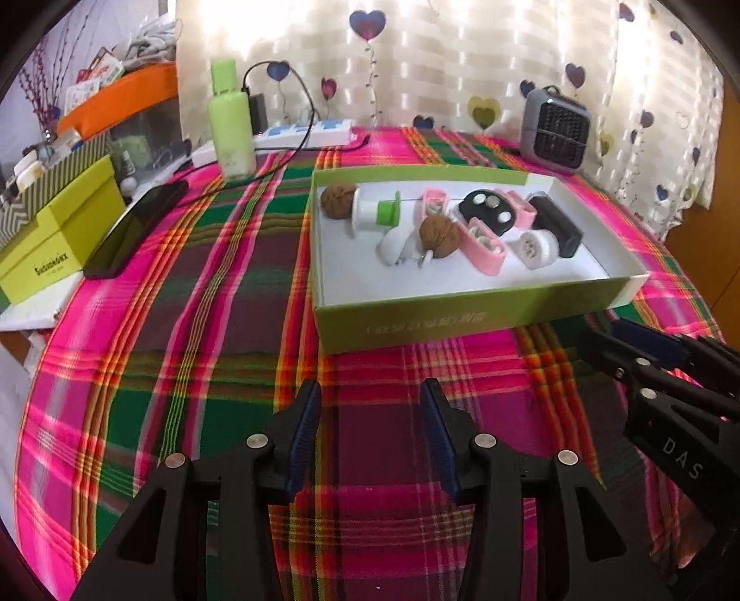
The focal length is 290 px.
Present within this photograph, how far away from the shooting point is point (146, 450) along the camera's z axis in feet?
0.329

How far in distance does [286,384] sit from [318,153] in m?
0.319

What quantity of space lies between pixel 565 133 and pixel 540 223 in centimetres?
26.0

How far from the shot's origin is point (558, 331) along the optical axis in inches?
5.84

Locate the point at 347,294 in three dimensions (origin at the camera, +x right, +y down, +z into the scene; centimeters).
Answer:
(-1.3, -1.1, 16.6)

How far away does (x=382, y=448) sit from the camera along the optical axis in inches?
4.38

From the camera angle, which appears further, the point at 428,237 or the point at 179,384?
the point at 428,237

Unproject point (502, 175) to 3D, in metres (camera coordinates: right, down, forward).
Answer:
(0.124, -0.130, 0.223)

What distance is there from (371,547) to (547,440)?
9.4cm

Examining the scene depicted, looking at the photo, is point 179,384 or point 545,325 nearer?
point 179,384

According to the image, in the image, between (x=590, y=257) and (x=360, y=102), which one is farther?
(x=360, y=102)

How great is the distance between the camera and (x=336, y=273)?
0.177 meters

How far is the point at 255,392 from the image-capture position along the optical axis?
126 mm

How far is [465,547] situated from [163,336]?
7.79 inches

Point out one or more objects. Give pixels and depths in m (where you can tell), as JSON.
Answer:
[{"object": "black phone", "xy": [134, 229], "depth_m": 0.217}, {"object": "yellow-green box", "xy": [56, 231]}, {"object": "small white roll", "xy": [537, 245], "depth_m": 0.169}, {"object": "black block", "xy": [555, 224], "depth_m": 0.189}, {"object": "grey fan heater", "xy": [555, 130], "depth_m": 0.291}, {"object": "white power strip", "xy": [332, 137], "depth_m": 0.343}]

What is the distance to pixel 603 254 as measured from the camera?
0.603ft

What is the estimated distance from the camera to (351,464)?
4.20 inches

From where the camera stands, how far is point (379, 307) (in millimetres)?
118
